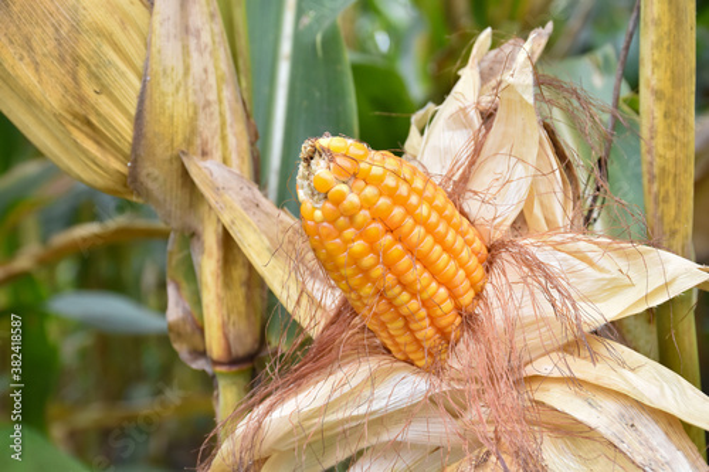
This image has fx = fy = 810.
the papery husk leaf seen at (505, 156) z-depth - 28.9 cm
